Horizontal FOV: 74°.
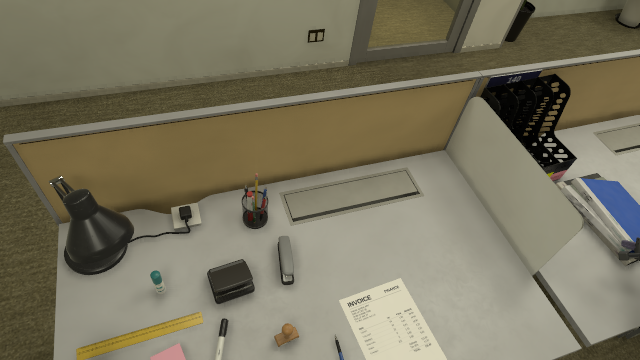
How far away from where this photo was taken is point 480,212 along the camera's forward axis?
4.947 feet

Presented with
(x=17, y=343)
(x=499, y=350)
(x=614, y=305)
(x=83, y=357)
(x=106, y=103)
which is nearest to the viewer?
(x=83, y=357)

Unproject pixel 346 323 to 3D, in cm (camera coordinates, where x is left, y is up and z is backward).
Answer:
(-7.4, -40.3, -120.0)

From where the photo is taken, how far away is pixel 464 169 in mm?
1615

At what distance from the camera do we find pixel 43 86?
8.550 feet

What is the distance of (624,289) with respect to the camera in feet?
4.488

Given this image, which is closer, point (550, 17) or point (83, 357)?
point (83, 357)

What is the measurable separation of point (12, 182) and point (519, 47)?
383.2 centimetres

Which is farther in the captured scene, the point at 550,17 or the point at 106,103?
the point at 550,17

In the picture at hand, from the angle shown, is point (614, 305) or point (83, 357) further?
point (614, 305)

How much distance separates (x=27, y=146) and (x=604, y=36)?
15.226 ft

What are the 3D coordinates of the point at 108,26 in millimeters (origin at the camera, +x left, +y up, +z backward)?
(1218, 884, -2461)

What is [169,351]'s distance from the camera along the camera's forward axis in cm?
109.4

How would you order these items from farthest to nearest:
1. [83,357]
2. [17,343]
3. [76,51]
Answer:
1. [76,51]
2. [17,343]
3. [83,357]

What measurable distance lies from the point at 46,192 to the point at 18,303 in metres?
0.994

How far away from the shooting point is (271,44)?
2.905 meters

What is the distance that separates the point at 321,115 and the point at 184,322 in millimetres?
718

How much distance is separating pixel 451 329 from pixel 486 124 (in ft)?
2.245

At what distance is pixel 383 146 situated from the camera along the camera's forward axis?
1.570 meters

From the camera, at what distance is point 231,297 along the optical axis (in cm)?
119.7

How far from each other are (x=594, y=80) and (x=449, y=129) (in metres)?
0.633

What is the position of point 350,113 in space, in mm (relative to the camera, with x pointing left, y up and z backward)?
(-98, 214, -1377)

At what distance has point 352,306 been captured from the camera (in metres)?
1.234
